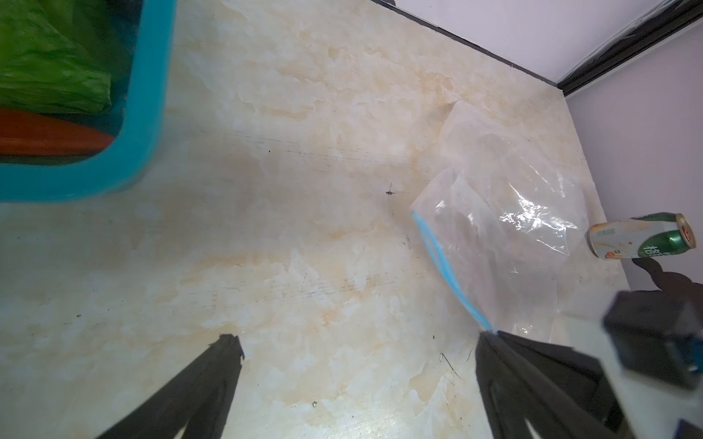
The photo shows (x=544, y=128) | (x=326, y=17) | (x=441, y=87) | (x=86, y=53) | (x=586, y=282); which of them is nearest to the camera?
(x=86, y=53)

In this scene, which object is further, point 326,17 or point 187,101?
point 326,17

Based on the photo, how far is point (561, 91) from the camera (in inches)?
24.28

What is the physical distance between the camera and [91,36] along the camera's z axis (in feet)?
0.530

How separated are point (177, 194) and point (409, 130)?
27.3cm

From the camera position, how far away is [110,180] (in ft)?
0.332

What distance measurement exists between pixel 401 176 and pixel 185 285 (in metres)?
0.244

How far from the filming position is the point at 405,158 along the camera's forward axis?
1.054 ft

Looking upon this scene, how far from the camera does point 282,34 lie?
0.940ft

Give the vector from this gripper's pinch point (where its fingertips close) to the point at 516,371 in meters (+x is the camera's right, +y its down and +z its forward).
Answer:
(0.049, -0.006, -0.021)

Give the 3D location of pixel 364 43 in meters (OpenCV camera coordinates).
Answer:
(0.012, -0.217, 0.344)

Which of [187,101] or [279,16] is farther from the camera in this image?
[279,16]

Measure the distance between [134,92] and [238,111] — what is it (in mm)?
133

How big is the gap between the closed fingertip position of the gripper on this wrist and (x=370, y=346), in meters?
0.162

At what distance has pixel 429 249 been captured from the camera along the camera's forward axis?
30.0cm

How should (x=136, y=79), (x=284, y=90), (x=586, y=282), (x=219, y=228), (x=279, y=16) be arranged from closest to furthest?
1. (x=136, y=79)
2. (x=219, y=228)
3. (x=284, y=90)
4. (x=279, y=16)
5. (x=586, y=282)

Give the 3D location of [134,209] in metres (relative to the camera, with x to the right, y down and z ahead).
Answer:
(-0.166, 0.000, 0.185)

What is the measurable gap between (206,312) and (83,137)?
0.144m

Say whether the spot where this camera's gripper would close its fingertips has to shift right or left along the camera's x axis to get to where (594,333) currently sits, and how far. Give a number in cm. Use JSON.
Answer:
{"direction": "right", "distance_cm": 13.2}

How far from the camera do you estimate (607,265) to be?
48.5 centimetres

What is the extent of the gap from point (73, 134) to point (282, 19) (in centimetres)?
23.1

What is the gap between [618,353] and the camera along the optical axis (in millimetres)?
129

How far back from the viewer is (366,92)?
1.052 ft

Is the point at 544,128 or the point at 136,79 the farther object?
the point at 544,128

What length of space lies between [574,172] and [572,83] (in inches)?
10.85

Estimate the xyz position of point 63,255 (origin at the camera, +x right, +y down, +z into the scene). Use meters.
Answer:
(-0.193, 0.029, 0.163)

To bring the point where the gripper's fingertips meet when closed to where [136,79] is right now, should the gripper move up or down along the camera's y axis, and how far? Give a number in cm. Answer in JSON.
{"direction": "up", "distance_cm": 10.7}
